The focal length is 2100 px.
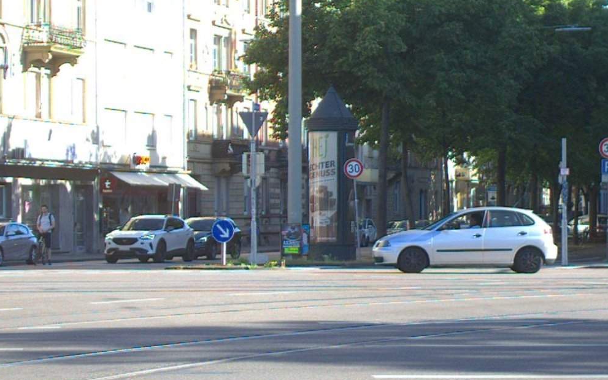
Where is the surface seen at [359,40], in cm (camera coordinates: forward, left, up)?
(6734, -176, 473)

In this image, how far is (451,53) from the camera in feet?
225

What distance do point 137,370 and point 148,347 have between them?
2.47m

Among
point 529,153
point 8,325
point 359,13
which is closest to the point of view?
point 8,325

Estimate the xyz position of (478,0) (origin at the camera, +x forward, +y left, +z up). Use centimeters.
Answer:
(6848, -566, 610)

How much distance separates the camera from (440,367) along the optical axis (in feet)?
59.1

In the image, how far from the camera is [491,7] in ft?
226

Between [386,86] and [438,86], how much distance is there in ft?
12.8

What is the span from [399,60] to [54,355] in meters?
49.8

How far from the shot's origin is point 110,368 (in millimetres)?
17406

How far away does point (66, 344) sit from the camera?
20257mm

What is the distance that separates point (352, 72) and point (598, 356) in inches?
2100

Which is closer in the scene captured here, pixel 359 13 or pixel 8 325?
pixel 8 325

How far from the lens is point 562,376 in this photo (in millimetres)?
17277

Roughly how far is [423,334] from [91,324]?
156 inches

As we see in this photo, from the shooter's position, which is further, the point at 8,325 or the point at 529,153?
the point at 529,153

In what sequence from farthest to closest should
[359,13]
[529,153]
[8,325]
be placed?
[529,153], [359,13], [8,325]

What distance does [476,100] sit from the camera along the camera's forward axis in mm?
74462

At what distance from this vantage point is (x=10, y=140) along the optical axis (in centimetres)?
7737

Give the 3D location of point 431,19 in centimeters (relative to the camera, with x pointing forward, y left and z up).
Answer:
(6918, -418, 557)

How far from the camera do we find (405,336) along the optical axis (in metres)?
21.6

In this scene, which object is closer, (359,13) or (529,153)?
(359,13)

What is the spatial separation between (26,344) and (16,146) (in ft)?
190
